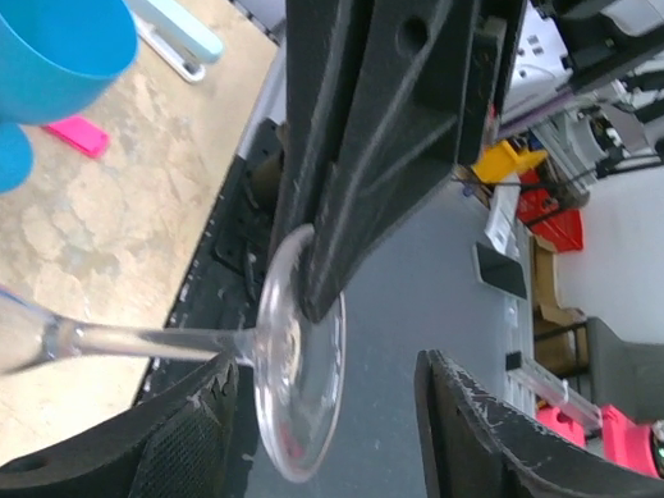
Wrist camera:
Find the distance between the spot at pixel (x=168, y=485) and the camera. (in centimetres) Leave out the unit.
8.5
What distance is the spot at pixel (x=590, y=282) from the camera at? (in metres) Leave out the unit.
2.872
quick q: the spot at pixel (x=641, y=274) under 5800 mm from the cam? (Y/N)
Y
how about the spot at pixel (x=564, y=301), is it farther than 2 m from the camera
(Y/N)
Y
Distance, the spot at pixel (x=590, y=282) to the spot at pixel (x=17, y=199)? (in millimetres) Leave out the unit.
2949
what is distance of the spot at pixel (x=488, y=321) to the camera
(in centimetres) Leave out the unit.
82.5
